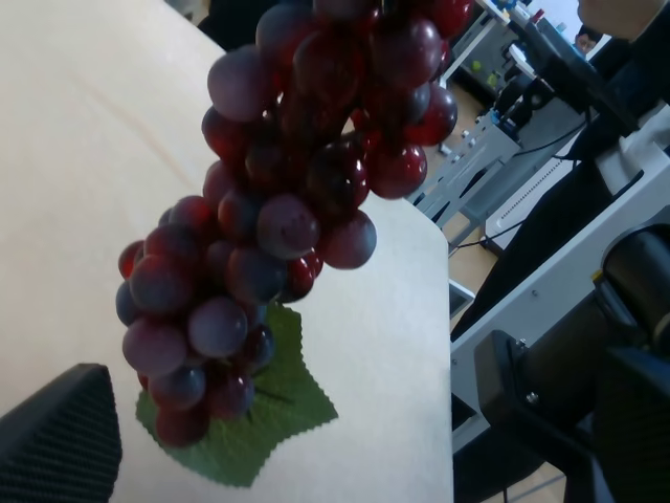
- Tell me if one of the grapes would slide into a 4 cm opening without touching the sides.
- Yes.
